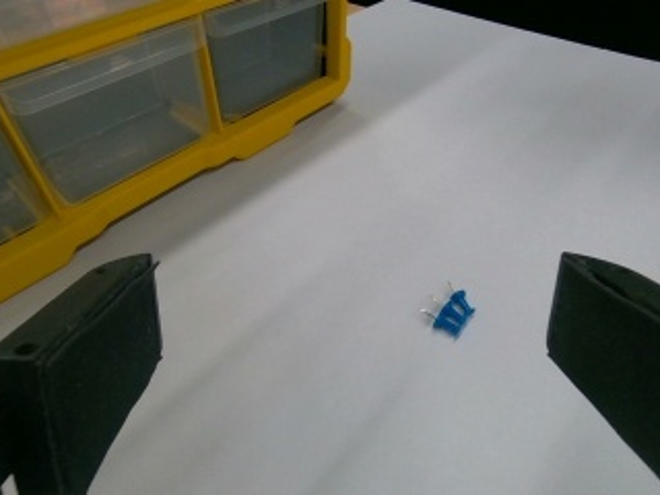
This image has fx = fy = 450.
(1) Could you estimate how far the surface at x=75, y=250 is from the camera? Measure in cm. No need to be exact.
Solution: approx. 27 centimetres
(2) Please determine whether the surface at x=190, y=401 is closer to the camera than the pins at x=452, y=310. Return a boolean.
Solution: true
(3) Which is the closer of the two, the surface at x=326, y=372 or the surface at x=328, y=250?
Solution: the surface at x=326, y=372
(4) In terms of depth, which comes first from the camera: the surface at x=592, y=62 or the surface at x=124, y=34?
Solution: the surface at x=124, y=34
